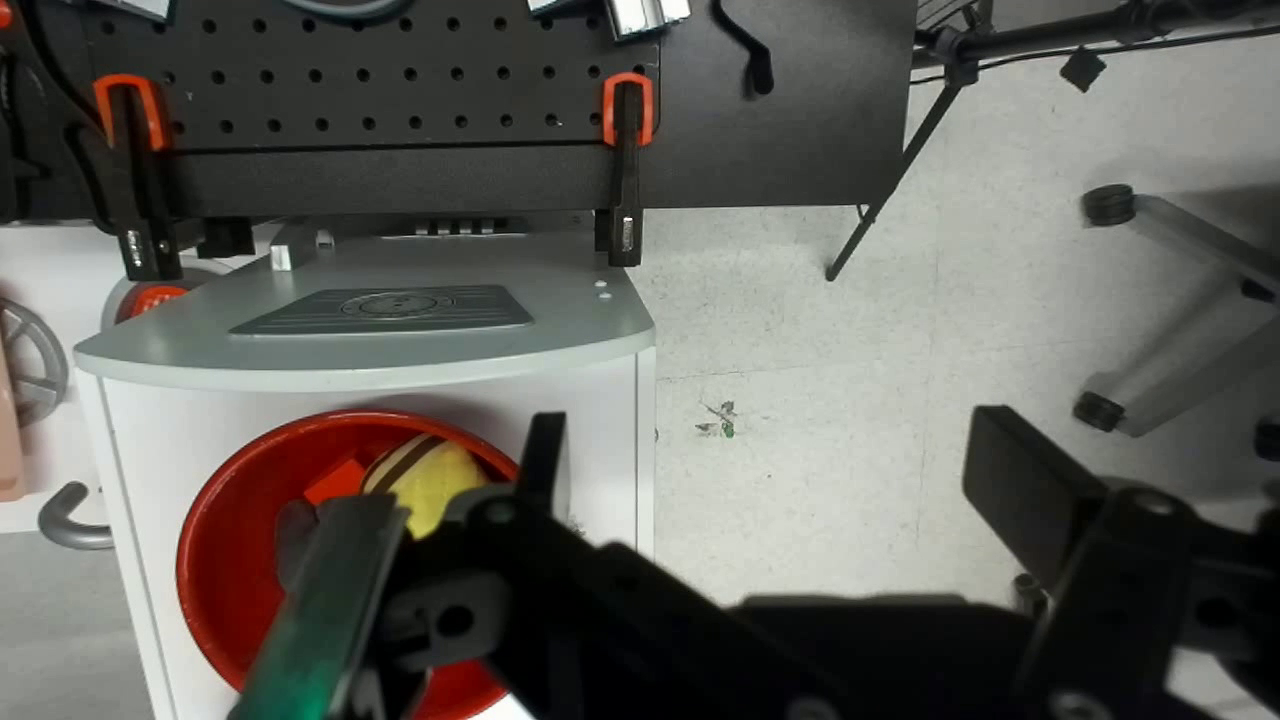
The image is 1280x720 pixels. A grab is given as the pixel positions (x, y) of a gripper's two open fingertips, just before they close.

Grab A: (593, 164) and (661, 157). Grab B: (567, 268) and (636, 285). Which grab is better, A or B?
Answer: A

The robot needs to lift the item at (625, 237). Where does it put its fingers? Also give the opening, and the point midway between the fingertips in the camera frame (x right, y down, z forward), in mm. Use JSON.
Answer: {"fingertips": [[588, 176], [659, 194]], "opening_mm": 43, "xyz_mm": [-8, -101, 424]}

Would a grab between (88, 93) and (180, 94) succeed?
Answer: No

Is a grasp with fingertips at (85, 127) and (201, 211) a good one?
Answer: No

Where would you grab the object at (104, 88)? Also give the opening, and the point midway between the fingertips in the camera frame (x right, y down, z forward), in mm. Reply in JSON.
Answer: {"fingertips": [[94, 182], [208, 191]], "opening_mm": 58, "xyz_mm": [-266, -95, 402]}

